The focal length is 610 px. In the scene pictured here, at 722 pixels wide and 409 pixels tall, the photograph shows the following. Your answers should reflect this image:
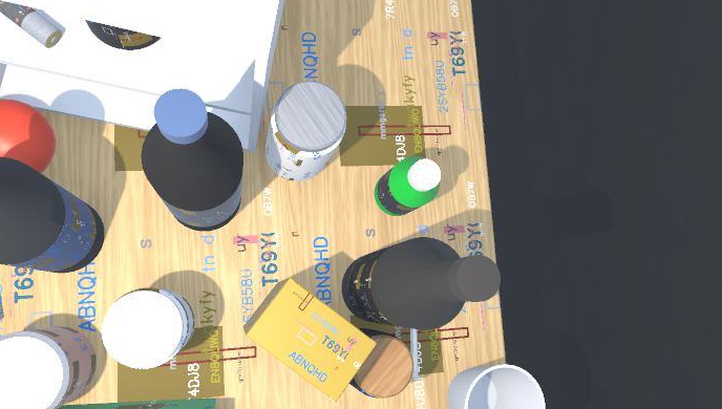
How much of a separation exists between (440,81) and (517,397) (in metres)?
0.373

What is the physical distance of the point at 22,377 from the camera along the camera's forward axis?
19.69 inches

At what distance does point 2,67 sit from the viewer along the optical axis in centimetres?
62.3

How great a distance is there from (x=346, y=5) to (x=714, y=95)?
42.1 cm

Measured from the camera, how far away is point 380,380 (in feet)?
1.840

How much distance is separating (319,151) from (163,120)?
20.7 cm

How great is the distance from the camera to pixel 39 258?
48.6 cm

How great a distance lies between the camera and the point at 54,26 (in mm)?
502

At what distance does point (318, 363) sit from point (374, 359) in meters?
0.084

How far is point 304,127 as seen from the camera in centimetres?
54.3

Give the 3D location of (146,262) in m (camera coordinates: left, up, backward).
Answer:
(0.221, -0.060, -0.636)

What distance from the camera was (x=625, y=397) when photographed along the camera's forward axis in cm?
81.4

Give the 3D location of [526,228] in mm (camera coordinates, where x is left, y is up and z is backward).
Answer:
(-295, -42, -1080)

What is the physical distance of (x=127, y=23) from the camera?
396 mm

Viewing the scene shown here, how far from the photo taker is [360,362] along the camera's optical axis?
0.501m

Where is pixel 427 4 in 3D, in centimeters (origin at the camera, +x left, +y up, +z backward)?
(-8.2, 24.5, -74.6)

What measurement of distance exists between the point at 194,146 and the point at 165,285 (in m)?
0.287
